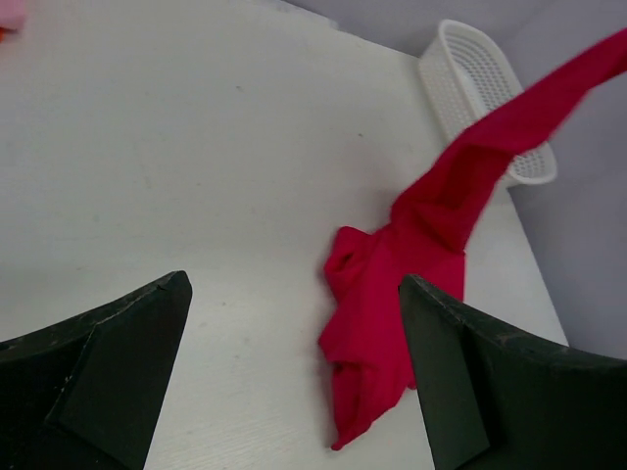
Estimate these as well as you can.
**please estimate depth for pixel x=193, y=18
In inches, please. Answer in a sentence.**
The camera sees pixel x=193, y=18 at a depth of 20.3 in.

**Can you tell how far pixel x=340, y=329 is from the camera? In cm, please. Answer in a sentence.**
The range from the camera to pixel x=340, y=329 is 41.9 cm.

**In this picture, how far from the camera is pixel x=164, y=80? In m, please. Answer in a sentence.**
The camera is separated from pixel x=164, y=80 by 0.458 m.

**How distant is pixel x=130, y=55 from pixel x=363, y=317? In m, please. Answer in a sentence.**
The vector from pixel x=363, y=317 to pixel x=130, y=55 has a length of 0.404 m.

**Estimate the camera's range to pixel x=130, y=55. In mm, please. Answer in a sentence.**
Pixel x=130, y=55 sits 445 mm from the camera.

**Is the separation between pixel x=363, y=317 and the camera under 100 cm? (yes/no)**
yes

